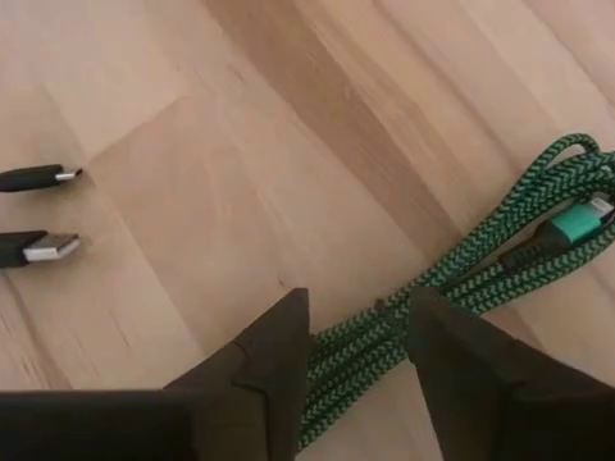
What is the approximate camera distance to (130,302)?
145mm

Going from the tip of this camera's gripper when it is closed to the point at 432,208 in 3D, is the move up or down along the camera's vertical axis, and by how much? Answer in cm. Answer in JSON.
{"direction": "up", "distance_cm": 2.7}

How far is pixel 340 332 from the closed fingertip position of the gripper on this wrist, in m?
0.029

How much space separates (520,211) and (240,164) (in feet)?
0.304

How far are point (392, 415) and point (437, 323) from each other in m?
0.061

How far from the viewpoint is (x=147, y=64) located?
15.4 cm

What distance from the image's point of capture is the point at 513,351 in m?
0.069

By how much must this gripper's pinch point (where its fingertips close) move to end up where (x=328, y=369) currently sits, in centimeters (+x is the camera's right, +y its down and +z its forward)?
(-0.8, 2.5, 2.3)

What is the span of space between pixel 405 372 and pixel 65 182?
0.136m

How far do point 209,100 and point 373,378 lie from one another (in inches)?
4.33

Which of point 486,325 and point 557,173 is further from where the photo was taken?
point 557,173

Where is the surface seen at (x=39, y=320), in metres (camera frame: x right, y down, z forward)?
(-0.095, 0.032, 0.149)

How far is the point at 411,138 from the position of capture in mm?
139

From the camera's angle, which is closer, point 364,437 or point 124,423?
point 124,423

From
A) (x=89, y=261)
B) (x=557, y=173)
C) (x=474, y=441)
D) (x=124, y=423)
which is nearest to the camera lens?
(x=124, y=423)

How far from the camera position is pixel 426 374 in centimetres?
9.1

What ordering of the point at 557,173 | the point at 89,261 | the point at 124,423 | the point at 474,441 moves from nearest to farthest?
the point at 124,423 → the point at 474,441 → the point at 557,173 → the point at 89,261

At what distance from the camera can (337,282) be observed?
13.7 cm

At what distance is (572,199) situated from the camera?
0.416 ft

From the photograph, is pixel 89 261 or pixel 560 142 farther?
pixel 89 261

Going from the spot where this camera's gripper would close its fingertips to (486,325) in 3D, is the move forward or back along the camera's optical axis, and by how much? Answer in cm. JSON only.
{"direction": "back", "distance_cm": 2.8}

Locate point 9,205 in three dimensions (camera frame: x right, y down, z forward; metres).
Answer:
(-0.109, -0.009, 0.155)

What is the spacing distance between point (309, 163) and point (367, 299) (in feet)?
0.163

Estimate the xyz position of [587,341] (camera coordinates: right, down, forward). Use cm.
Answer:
(8.8, 3.5, 12.5)

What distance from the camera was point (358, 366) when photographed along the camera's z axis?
13.0cm

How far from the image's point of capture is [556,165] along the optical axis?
0.408 feet

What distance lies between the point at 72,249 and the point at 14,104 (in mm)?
63
